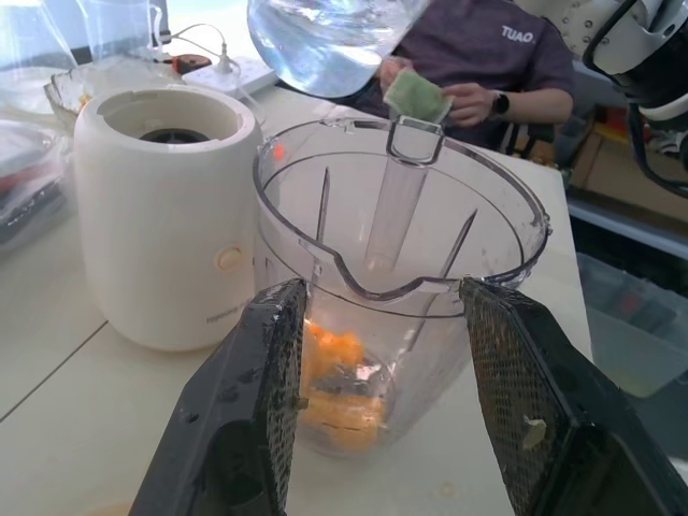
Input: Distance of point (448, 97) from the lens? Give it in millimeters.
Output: 838 millimeters
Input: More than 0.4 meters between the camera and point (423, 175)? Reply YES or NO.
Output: NO
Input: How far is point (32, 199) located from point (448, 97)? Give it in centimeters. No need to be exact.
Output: 72 centimeters
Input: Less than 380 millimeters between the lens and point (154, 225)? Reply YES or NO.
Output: YES
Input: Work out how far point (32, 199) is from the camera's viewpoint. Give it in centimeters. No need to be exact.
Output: 36 centimeters
